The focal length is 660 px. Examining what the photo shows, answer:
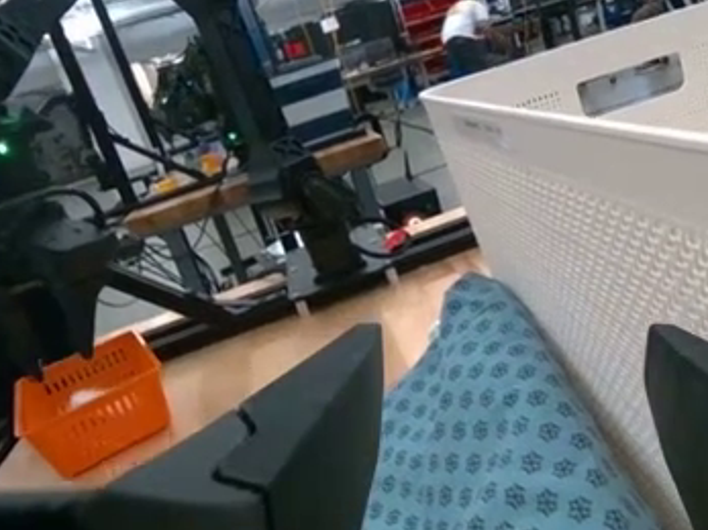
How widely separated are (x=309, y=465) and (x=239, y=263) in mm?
3209

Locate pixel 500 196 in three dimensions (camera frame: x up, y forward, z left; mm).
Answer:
(32, 304, -70)

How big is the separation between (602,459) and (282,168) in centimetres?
53.9

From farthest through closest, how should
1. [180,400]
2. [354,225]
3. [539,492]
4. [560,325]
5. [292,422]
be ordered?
[354,225]
[180,400]
[560,325]
[539,492]
[292,422]

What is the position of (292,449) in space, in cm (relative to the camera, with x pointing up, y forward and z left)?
(-1.8, 6.8, 0.6)

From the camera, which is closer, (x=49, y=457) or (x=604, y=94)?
(x=604, y=94)

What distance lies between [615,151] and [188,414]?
534mm

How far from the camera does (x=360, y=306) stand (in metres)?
0.725

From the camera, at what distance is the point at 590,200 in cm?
19.4

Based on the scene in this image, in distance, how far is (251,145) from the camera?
73.8 cm

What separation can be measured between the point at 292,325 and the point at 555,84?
43.1cm

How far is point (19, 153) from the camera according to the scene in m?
0.584

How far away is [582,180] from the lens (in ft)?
0.636

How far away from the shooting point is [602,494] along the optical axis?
0.236 meters

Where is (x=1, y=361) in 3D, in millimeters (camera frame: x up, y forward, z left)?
(-100, 756, 360)

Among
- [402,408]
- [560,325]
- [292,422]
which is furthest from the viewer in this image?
[402,408]

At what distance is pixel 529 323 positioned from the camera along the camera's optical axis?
0.336 meters

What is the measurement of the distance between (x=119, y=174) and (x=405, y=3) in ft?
13.164

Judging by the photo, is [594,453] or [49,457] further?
[49,457]

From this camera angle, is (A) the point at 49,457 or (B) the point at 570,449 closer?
(B) the point at 570,449

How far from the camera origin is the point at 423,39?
18.136ft

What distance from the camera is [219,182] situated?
203.9 cm

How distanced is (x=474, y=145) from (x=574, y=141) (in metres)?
0.129
